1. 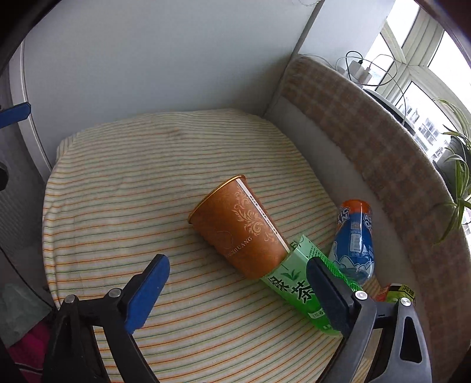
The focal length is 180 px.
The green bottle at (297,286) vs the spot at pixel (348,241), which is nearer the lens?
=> the green bottle at (297,286)
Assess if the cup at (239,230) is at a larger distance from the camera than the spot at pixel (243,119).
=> no
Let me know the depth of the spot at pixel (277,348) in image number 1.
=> 5.7 inches
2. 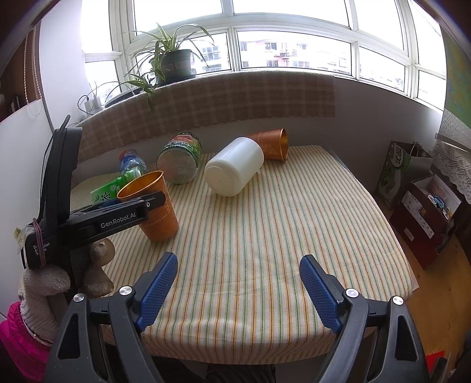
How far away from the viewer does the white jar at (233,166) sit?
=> 10.8 inches
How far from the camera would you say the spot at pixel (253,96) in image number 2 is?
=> 16.0 inches
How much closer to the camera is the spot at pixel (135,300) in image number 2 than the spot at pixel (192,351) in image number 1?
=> 2.3 inches
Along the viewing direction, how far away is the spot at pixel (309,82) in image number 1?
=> 13.2 inches
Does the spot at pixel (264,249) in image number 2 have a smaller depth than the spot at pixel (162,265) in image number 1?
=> no
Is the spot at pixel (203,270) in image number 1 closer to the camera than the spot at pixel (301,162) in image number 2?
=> yes
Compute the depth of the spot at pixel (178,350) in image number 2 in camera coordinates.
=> 5.8 inches
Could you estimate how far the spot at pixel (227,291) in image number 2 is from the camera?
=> 7.5 inches
